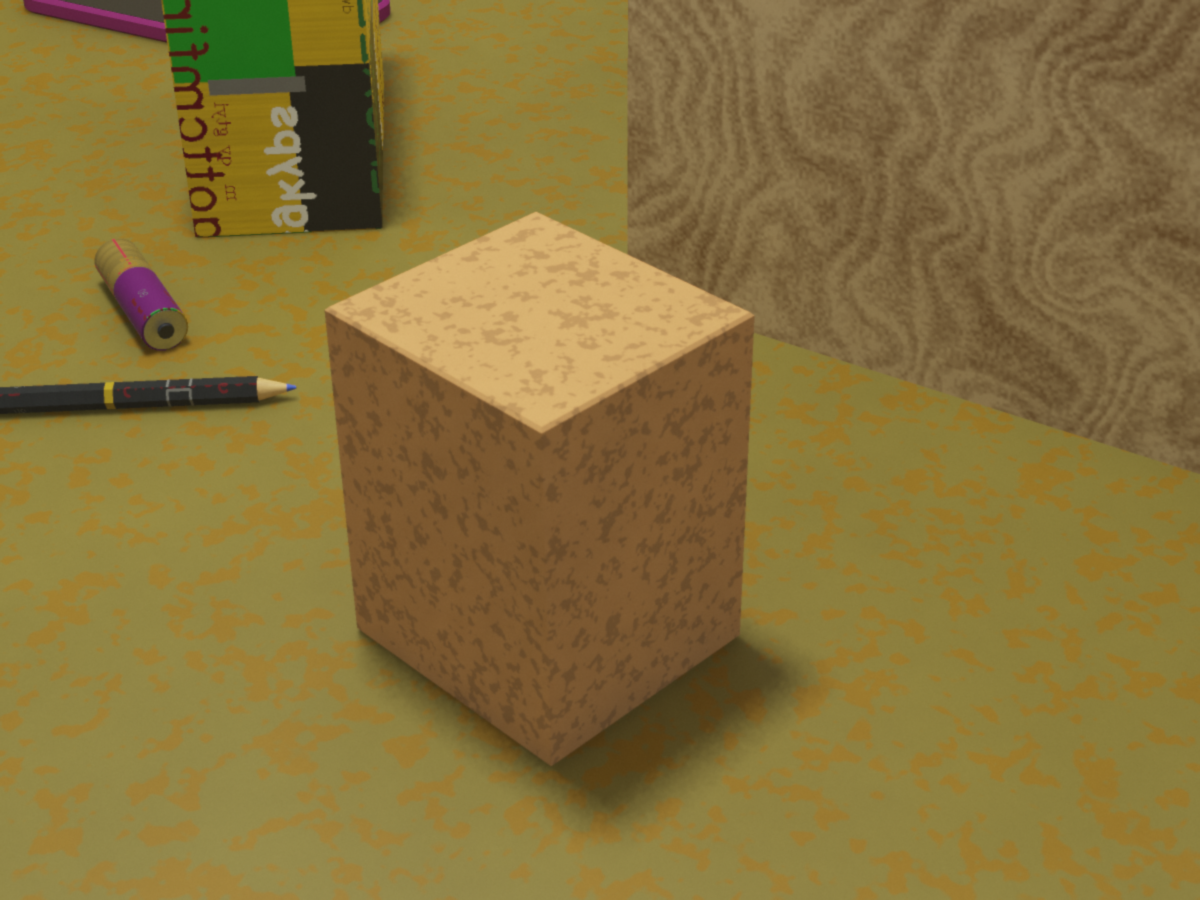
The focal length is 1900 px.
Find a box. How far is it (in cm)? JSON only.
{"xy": [544, 475], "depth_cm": 37.8}
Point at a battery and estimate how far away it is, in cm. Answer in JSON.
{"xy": [141, 294], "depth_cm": 56.9}
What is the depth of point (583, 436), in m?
0.38
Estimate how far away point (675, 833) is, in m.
0.41
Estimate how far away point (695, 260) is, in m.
0.57
